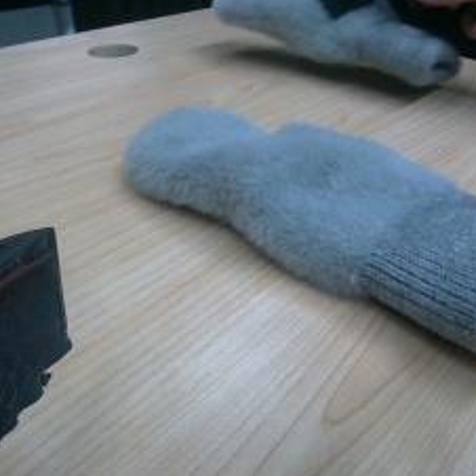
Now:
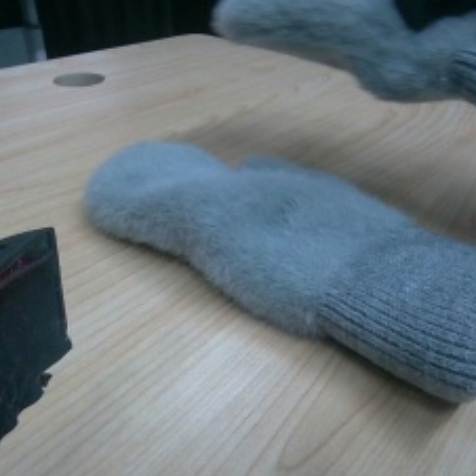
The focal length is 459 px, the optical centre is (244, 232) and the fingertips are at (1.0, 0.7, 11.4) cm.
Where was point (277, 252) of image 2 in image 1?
[320, 213]
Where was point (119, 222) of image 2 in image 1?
[159, 184]
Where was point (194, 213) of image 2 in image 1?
[237, 174]
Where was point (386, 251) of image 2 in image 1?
[432, 213]
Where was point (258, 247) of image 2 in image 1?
[300, 208]
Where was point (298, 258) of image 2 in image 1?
[341, 218]
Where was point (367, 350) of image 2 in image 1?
[413, 310]
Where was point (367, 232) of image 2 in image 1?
[412, 195]
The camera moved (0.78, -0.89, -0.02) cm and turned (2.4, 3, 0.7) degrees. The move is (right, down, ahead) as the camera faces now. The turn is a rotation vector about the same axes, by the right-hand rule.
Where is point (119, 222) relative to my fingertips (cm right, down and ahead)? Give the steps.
In image 1: (159, 184)
Lens distortion: small
Corrected for the turn = (159, 184) rotated by (-2.4, -3, -0.7) degrees = (134, 204)
Shift in y = 204 - 222 = -18 px
Pixels from centre = 204 - 232 = -28 px
Depth = (focal length · move down - pixels from centre · move ahead) / shift = (459 · (-0.89) - (-28) · (-0.02)) / (-18) = (-408.51 - 0.56) / (-18) = -409.07 / (-18) = 22.7 cm
Right of the camera = (x - centre x) · depth / focal length = (119 - 244) · 22.7 / 459 = -6.2 cm
Down from the camera = (y - centre y) · depth / focal length = (222 - 232) · 22.7 / 459 = -0.5 cm
Offset = (right, down, depth) - fingertips = (-6.2, -0.5, 22.7) - (1.0, 0.7, 11.4) = (-7.2, -1.2, 11.3) cm
Would closing now pinch that exact spot? no
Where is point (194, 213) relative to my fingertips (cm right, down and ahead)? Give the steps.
In image 1: (237, 174)
Lens distortion: small
Corrected for the turn = (237, 174) rotated by (-2.4, -3, -0.7) degrees = (212, 194)
Shift in y = 194 - 213 = -19 px
Pixels from centre = 194 - 232 = -38 px
Depth = (focal length · move down - pixels from centre · move ahead) / shift = (459 · (-0.89) - (-38) · (-0.02)) / (-19) = (-408.51 - 0.76) / (-19) = -409.27 / (-19) = 21.5 cm
Right of the camera = (x - centre x) · depth / focal length = (194 - 244) · 21.5 / 459 = -2.3 cm
Down from the camera = (y - centre y) · depth / focal length = (213 - 232) · 21.5 / 459 = -0.9 cm
Offset = (right, down, depth) - fingertips = (-2.3, -0.9, 21.5) - (1.0, 0.7, 11.4) = (-3.3, -1.6, 10.1) cm
Would closing now pinch that exact spot? no
